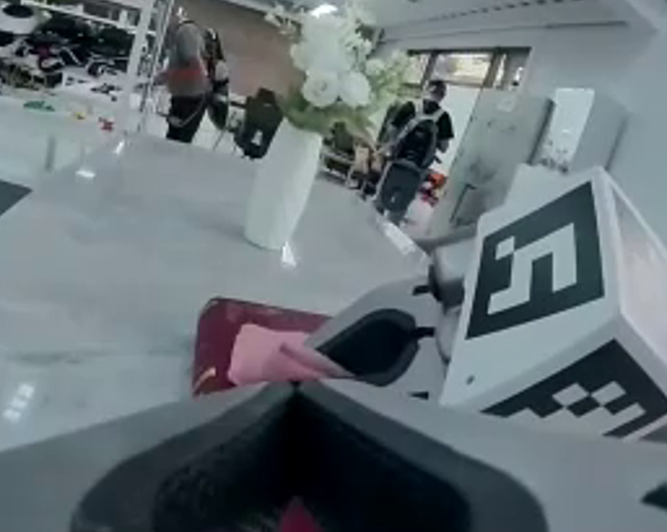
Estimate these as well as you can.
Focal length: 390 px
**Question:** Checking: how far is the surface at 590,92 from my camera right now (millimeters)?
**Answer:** 2461 millimeters

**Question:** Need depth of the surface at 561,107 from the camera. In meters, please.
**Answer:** 2.700 meters

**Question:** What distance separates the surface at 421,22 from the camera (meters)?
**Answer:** 4.579 meters

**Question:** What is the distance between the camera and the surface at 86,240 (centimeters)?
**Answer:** 38.8 centimeters

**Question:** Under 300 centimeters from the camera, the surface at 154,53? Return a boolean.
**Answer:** True

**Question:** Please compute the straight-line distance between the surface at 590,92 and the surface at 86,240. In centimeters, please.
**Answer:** 323.2 centimeters

